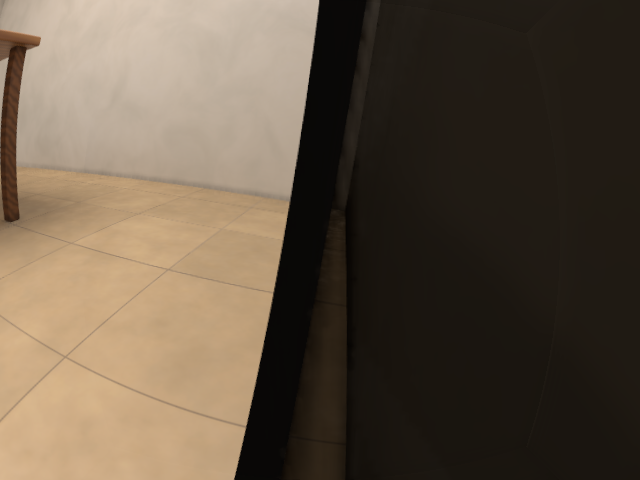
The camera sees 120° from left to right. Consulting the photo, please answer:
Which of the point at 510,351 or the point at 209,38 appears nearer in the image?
the point at 510,351

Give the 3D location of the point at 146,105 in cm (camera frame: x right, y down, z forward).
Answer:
(-114.5, -88.7, 165.4)

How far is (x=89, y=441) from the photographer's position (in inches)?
9.98

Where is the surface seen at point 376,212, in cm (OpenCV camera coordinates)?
(9.8, -4.8, 52.1)

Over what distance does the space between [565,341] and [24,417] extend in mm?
560

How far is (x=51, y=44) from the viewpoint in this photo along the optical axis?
4.898 ft

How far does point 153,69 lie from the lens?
5.174 ft

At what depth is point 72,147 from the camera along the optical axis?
1.767 metres

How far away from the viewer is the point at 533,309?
0.088 metres

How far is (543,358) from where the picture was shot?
0.076m

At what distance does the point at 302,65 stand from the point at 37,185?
1.821m

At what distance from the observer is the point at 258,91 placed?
63.08 inches

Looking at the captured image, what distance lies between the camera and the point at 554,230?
8.4cm

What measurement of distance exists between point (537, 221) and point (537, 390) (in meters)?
0.061

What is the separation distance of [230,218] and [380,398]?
1.138 meters

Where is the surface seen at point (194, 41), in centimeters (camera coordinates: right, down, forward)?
(-78.4, -123.9, 151.5)

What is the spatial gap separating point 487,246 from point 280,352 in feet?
0.432

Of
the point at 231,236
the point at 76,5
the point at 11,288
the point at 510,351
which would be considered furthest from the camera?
the point at 76,5

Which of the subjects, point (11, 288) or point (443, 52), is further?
point (11, 288)

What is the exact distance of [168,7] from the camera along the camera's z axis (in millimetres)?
1435

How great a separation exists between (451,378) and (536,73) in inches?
5.99

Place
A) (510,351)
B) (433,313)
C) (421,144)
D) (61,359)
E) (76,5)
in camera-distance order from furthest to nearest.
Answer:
1. (76,5)
2. (61,359)
3. (421,144)
4. (433,313)
5. (510,351)

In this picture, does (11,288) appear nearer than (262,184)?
Yes
